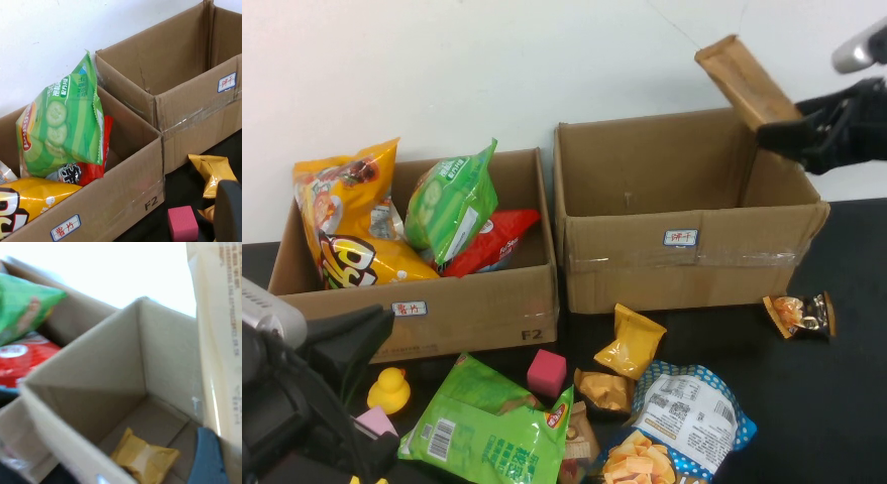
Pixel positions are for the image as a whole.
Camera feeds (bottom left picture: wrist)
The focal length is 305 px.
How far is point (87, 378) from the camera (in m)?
0.358
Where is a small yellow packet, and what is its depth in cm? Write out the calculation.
Pixel: (144, 460)
Endpoints: (119, 442), (167, 471)
Size in the image = √((167 - 119)² + (471 - 442)²) = 56 px
Physical size ≈ 8.0 cm
Distance = focal length · physical size / size in the image = 305 · 8.0 / 56 = 43.6 cm
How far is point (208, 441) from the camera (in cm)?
10.2
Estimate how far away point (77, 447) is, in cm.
24.2
